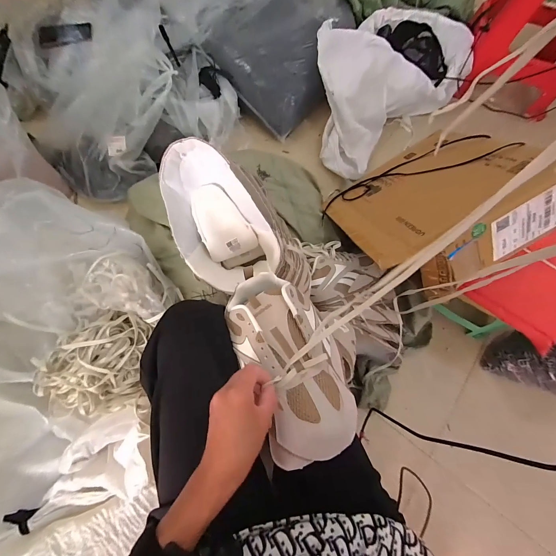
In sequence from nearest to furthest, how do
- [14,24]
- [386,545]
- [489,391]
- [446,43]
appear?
1. [386,545]
2. [489,391]
3. [14,24]
4. [446,43]

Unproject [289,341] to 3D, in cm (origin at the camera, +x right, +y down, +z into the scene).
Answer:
(1.4, 8.4, 36.6)

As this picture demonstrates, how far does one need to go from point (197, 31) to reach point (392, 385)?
52.06 inches

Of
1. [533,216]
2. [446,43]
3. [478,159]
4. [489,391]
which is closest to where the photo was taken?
[533,216]

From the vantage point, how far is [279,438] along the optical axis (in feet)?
1.050

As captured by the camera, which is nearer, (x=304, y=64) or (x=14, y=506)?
(x=14, y=506)

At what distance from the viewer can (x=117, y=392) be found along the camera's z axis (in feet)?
1.742

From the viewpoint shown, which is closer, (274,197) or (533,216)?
(533,216)

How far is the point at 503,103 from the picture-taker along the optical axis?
4.035 feet

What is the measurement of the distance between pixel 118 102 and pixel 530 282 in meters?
1.220

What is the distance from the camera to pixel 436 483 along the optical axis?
692 mm

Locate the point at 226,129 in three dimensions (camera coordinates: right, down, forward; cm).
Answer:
(-17.2, -49.1, 90.4)

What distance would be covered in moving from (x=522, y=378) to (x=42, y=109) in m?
1.676

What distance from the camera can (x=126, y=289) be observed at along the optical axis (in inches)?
21.33

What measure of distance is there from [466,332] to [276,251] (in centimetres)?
65.8

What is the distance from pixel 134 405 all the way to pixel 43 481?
0.390m

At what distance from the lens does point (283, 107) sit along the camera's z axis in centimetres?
92.7

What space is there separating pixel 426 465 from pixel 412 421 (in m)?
0.101

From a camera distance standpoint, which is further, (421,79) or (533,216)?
(421,79)

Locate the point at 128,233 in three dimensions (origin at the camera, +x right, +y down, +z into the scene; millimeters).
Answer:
(-320, -94, 585)

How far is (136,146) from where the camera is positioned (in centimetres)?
85.7

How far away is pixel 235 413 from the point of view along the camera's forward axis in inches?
10.82

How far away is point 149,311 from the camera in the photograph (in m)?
0.560
